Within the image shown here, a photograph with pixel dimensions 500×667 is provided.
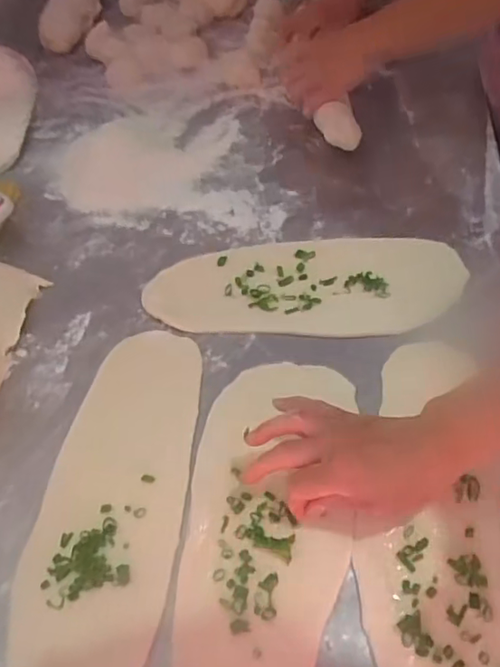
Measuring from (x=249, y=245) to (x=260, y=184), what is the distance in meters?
0.09

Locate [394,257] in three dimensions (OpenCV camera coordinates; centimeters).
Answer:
(15.1, -8.0, 59.7)

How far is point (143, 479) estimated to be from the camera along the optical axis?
0.49m

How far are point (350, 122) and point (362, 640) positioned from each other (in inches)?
21.73

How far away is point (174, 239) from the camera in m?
0.66

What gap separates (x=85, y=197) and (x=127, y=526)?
413 millimetres

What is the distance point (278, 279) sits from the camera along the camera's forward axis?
0.60 m

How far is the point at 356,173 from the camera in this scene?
27.53 inches

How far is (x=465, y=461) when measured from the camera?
392 millimetres

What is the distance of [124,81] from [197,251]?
1.239 feet

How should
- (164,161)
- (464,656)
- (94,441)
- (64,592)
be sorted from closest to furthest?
(464,656), (64,592), (94,441), (164,161)

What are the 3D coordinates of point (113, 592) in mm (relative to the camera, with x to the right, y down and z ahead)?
(-104, 199, 439)

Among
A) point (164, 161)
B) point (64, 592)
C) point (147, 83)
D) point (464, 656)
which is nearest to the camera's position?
point (464, 656)

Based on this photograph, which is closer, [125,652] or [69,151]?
[125,652]

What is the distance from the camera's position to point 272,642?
403 millimetres

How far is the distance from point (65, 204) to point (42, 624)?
472 mm

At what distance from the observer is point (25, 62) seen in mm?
816

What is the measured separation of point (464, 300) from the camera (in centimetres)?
55.1

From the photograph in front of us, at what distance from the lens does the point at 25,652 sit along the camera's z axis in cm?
42.0

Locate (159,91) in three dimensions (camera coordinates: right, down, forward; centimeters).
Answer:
(-12.5, -33.5, 81.9)

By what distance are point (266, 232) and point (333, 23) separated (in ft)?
1.44

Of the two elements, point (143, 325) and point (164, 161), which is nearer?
point (143, 325)

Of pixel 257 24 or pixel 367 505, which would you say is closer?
pixel 367 505
